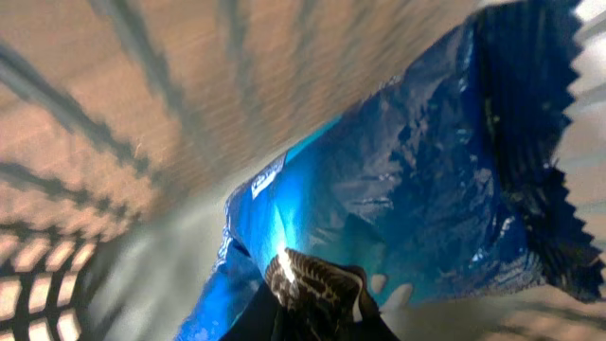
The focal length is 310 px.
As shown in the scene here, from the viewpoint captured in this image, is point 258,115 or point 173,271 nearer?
point 258,115

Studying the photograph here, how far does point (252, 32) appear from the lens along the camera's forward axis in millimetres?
136

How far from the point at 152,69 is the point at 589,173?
28.3 cm

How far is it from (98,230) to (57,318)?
0.209 feet

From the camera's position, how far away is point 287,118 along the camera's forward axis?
23.3cm

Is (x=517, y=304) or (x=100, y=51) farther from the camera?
(x=517, y=304)

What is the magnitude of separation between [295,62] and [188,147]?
0.271ft

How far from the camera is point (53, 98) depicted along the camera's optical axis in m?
0.108

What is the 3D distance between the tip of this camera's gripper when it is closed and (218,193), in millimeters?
191

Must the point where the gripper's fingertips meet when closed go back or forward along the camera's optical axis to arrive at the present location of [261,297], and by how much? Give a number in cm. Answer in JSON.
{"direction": "back", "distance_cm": 2.4}

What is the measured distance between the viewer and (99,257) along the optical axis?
24.1 centimetres

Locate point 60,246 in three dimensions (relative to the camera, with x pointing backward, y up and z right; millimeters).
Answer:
(-197, -49, -159)

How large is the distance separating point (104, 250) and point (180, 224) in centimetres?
5.9

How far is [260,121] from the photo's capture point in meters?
0.213

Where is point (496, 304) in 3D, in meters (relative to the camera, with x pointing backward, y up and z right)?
(-0.273, -0.119, 0.172)

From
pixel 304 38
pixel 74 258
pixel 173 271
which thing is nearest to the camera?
pixel 304 38

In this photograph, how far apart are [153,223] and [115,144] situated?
12.7 cm

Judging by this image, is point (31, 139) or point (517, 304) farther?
point (517, 304)

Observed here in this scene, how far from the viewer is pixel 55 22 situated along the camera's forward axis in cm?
8.8

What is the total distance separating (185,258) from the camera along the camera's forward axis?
25.8 centimetres

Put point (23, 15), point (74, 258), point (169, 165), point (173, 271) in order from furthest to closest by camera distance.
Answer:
1. point (173, 271)
2. point (74, 258)
3. point (169, 165)
4. point (23, 15)

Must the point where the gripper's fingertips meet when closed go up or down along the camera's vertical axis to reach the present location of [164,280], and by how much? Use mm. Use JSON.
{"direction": "down", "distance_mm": 57}

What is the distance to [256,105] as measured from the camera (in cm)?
19.2

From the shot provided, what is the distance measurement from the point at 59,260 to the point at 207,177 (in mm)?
111

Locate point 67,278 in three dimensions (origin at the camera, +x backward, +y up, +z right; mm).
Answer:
(-218, -77, -171)

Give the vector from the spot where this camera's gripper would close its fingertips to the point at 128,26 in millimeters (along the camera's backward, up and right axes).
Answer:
(-6, 82, -58)

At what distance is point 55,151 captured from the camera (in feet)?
0.423
